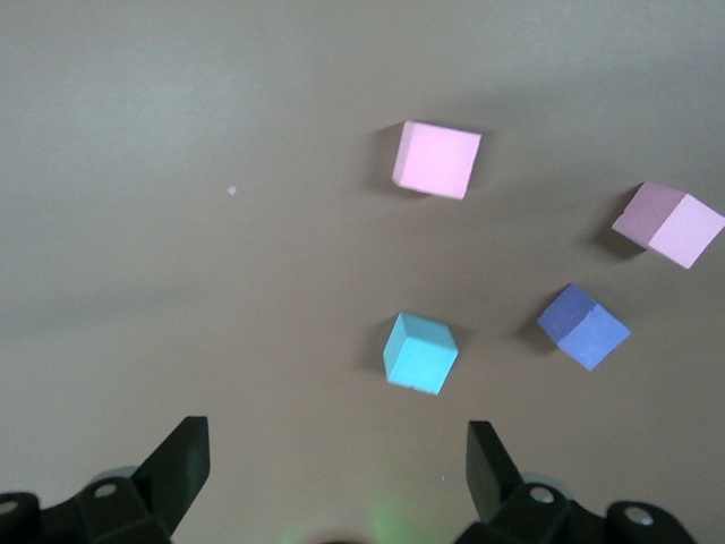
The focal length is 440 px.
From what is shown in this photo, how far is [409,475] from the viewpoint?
2.047 feet

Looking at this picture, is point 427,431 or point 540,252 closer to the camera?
point 540,252

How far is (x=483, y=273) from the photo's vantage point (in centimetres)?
51.1

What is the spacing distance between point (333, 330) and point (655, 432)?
49.0 centimetres

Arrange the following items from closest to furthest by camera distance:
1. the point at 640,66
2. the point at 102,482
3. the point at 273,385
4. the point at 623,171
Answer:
the point at 102,482 → the point at 640,66 → the point at 623,171 → the point at 273,385

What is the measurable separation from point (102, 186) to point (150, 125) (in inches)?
3.28

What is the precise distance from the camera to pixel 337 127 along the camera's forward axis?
440 millimetres

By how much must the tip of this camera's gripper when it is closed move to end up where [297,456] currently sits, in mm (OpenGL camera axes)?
(-83, -182, -432)

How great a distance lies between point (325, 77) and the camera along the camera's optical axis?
1.387ft

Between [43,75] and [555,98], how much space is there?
0.495 m

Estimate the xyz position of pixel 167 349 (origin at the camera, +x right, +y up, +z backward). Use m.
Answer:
(-0.238, -0.087, -0.522)

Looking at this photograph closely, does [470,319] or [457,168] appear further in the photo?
[470,319]

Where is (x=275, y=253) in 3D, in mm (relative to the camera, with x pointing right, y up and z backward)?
(-100, 26, -486)

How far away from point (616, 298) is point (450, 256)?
0.220 meters

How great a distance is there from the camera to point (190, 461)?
0.446 ft

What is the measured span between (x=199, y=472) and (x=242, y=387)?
0.424 meters

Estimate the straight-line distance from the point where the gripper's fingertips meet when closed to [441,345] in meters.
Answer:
0.333

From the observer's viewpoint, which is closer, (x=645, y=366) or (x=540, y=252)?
(x=540, y=252)

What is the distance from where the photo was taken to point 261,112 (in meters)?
0.430

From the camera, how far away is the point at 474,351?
21.67 inches

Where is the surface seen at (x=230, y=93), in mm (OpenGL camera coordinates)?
(-131, 177, -422)

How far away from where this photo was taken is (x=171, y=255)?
1.572 feet

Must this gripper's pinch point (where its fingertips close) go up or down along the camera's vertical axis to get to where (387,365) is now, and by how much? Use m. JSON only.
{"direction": "down", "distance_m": 0.040}

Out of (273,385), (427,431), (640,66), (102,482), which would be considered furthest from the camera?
(427,431)

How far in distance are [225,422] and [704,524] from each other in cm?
76.7

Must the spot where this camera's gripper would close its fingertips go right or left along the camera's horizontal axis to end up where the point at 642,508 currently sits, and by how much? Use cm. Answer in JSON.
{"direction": "right", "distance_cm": 7.3}

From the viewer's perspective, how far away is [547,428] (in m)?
0.608
